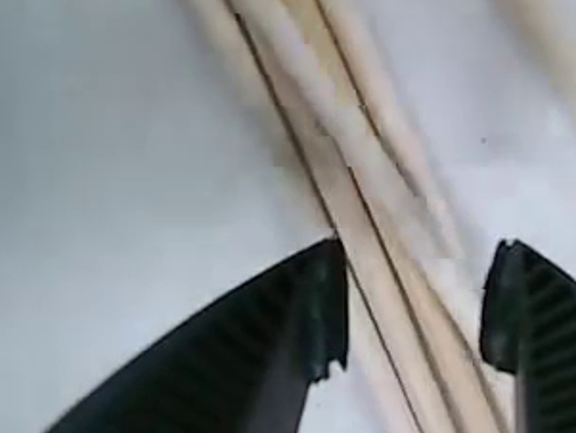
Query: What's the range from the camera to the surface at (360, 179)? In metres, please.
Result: 0.150 metres
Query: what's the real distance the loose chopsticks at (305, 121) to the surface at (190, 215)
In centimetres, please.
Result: 2.7 centimetres
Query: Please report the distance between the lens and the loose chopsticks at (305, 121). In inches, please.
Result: 5.9 inches
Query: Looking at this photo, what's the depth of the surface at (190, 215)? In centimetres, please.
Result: 15.8 centimetres
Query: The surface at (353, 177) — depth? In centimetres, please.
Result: 15.1 centimetres
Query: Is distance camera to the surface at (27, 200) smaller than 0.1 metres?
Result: nope
